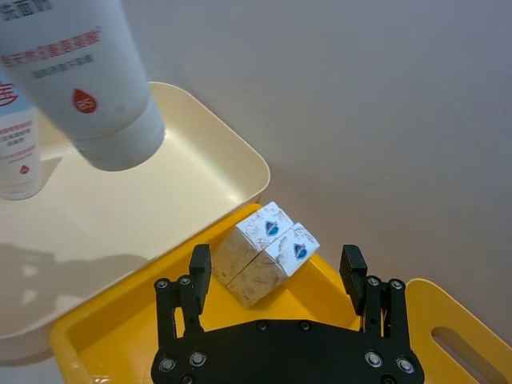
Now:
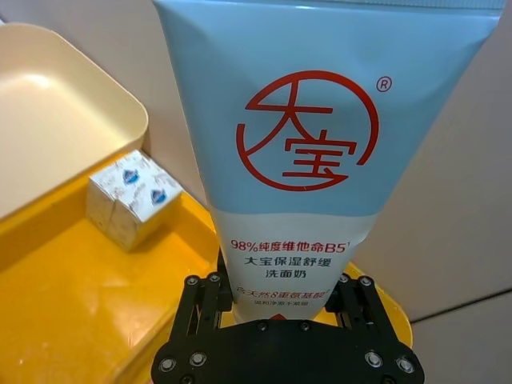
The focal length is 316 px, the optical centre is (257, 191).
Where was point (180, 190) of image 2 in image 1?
[317, 246]
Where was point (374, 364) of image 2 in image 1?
on the gripper
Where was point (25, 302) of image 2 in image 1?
[152, 352]
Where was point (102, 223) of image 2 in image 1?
[226, 274]
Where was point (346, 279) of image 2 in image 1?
on the gripper
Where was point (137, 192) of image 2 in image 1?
[280, 244]
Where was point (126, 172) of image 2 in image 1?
[267, 223]
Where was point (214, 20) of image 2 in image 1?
out of view
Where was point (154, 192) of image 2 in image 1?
[295, 246]
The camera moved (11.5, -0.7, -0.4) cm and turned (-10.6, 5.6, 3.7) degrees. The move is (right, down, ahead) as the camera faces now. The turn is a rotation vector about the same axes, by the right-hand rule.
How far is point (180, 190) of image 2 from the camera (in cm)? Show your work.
Same point in image 1: (317, 246)
Lens distortion: small
Without the rotation = (317, 246) rotated by (10.6, -5.6, -3.7) degrees = (286, 184)
Shift in x = 286 − 180 = 106 px
Pixels from centre = 286 − 257 = 29 px
Depth = (focal length × move right − pixels from centre × move ahead) / shift = (316 × 11.5 − 29 × (-0.4)) / 106 = (3634 − (-11.6)) / 106 = 3645.6 / 106 = 34.4 cm
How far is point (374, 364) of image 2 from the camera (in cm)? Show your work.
Same point in image 1: it moves with the camera, so can't triangulate
Depth by eye ≈ 10.7 cm
